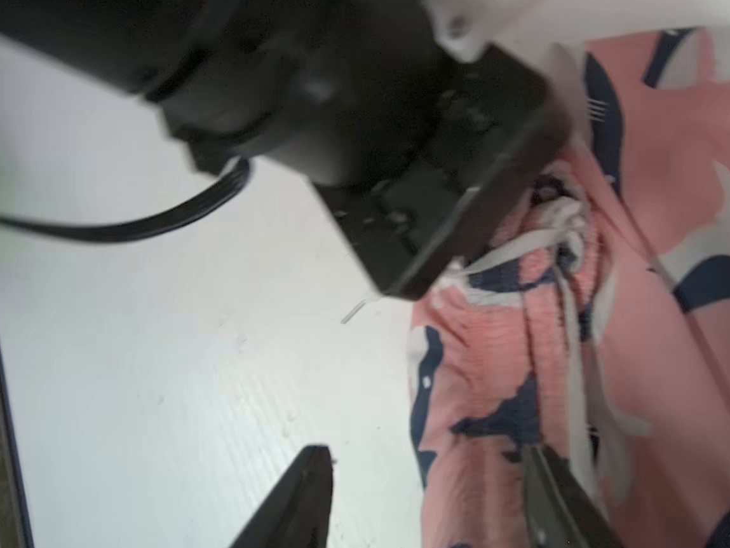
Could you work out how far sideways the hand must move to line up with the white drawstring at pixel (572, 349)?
54 millimeters right, roughly.

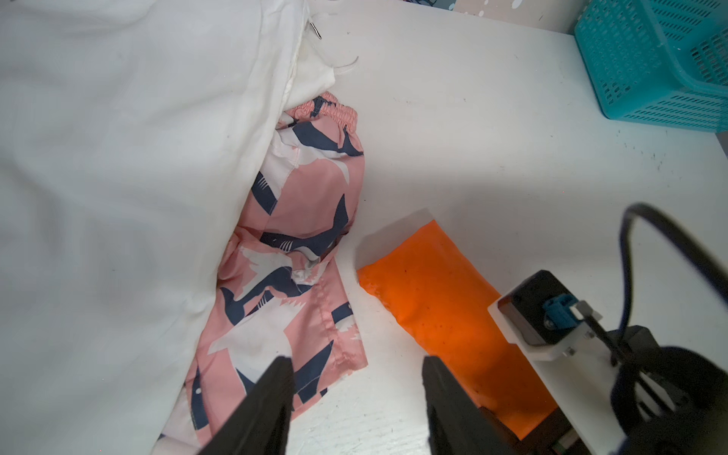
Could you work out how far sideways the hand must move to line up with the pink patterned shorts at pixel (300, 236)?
57 millimeters left, roughly.

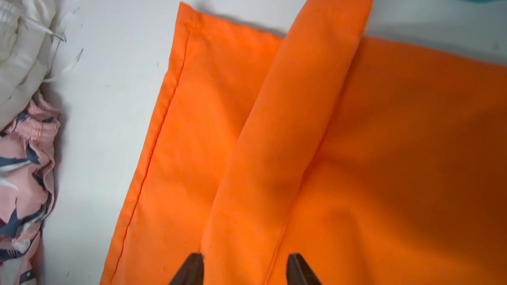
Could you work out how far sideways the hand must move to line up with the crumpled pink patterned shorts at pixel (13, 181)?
289 millimeters left, roughly.

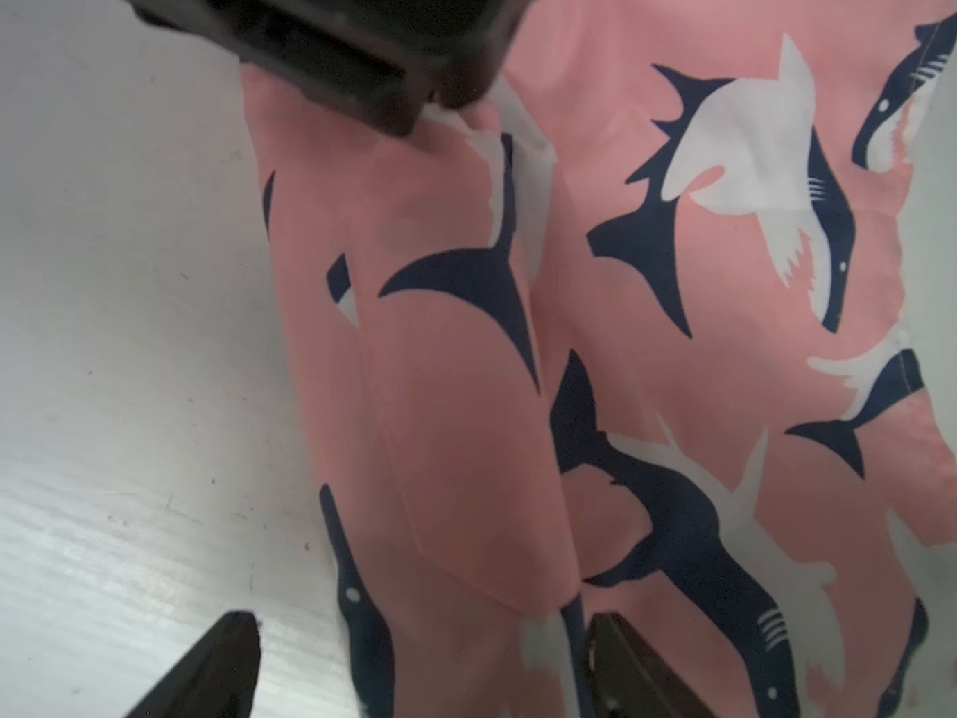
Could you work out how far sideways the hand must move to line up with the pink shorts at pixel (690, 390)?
105 millimeters right, roughly.

